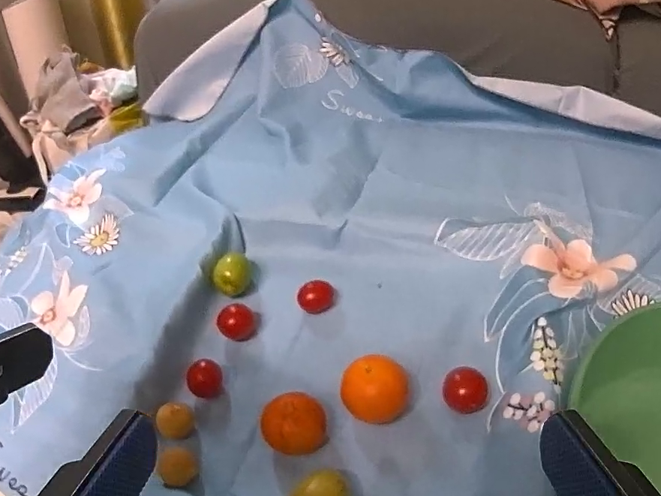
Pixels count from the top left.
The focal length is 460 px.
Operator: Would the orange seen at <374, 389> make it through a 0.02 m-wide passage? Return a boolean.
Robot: False
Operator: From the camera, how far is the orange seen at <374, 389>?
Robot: Approximately 0.282 m
